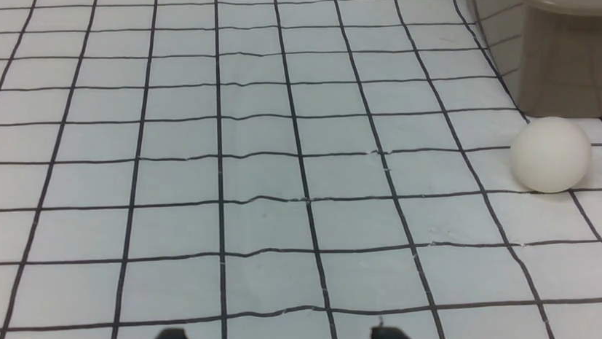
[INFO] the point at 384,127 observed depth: 41.6 cm
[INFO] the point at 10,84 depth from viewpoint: 43.7 cm
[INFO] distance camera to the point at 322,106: 43.4 cm
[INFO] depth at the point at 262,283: 30.9 cm
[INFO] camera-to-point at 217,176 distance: 37.2 cm
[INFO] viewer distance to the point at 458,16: 54.1 cm
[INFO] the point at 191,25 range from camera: 51.4 cm
